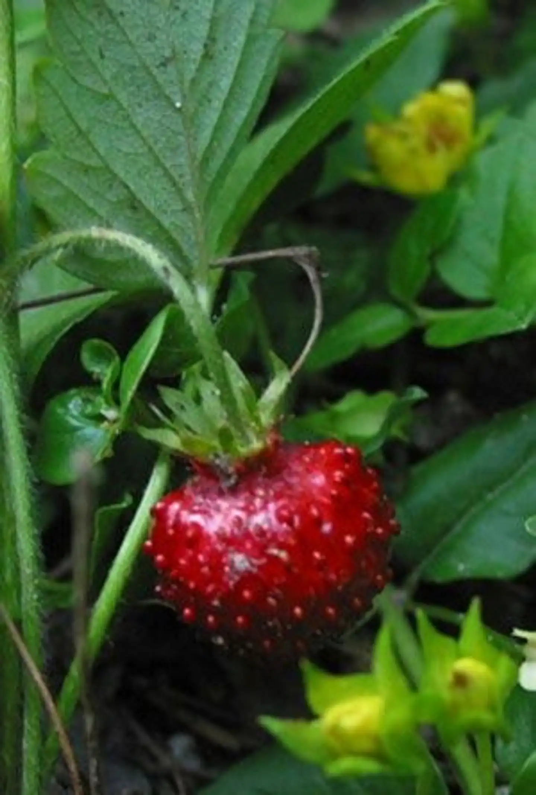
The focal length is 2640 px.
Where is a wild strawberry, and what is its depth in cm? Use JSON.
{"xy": [276, 547], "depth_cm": 15.5}
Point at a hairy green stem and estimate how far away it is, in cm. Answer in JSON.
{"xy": [109, 600], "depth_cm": 16.1}
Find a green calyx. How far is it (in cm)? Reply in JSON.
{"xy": [211, 415], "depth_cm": 15.9}
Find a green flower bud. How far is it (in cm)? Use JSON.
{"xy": [463, 679], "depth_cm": 14.3}
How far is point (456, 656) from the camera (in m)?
0.145
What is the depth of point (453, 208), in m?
0.193
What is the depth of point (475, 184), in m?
0.194
